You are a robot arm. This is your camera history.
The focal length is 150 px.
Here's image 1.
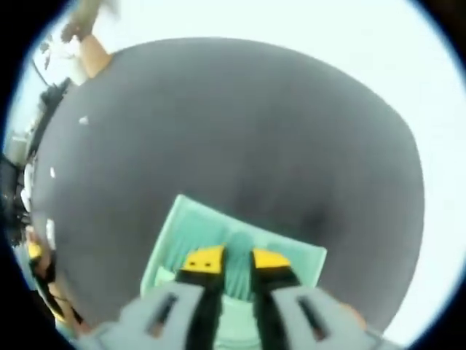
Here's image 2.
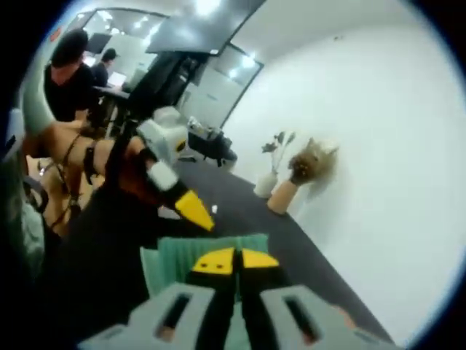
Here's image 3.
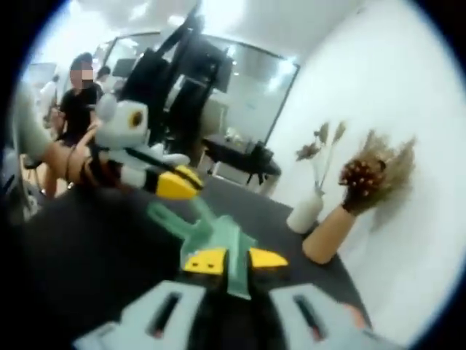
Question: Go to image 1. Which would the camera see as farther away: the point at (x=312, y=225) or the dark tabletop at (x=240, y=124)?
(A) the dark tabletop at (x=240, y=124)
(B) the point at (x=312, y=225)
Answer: (A) the dark tabletop at (x=240, y=124)

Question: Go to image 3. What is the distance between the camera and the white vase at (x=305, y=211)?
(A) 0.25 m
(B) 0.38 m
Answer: (B) 0.38 m

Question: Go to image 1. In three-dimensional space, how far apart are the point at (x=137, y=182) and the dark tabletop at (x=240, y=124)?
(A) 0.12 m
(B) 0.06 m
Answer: (A) 0.12 m

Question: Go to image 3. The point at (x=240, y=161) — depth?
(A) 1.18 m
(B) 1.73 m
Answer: (A) 1.18 m

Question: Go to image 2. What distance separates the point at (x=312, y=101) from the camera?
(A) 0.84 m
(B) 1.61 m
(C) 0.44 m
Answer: (A) 0.84 m

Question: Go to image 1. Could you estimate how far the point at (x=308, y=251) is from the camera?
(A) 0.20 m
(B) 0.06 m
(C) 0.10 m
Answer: (C) 0.10 m

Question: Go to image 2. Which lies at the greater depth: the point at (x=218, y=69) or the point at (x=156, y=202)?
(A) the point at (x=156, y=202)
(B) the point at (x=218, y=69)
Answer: (B) the point at (x=218, y=69)

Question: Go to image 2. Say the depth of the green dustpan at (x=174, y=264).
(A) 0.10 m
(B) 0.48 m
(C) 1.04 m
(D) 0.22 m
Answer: (A) 0.10 m

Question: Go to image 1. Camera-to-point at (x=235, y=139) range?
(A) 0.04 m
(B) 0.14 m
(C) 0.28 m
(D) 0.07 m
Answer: (B) 0.14 m

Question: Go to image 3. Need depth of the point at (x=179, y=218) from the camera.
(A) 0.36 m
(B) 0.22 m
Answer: (B) 0.22 m

